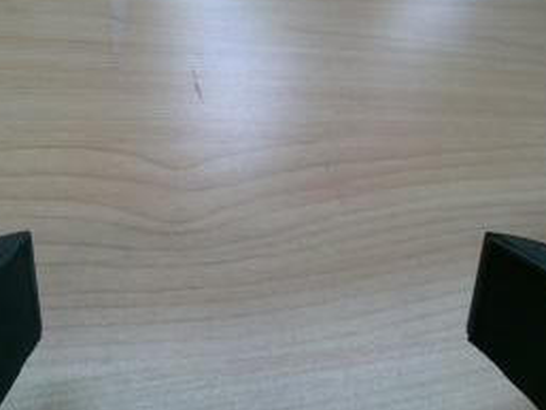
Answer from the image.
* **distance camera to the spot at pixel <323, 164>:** 184 millimeters.
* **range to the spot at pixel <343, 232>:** 162 millimeters.
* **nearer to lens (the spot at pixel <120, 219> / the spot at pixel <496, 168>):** The spot at pixel <120, 219>.
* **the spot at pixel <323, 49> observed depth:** 244 millimeters.
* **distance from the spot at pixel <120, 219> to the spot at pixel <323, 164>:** 82 millimeters.
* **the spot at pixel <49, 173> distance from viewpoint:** 151 millimeters.
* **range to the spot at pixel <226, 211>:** 157 millimeters.
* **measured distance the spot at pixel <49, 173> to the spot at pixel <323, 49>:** 154 millimeters.
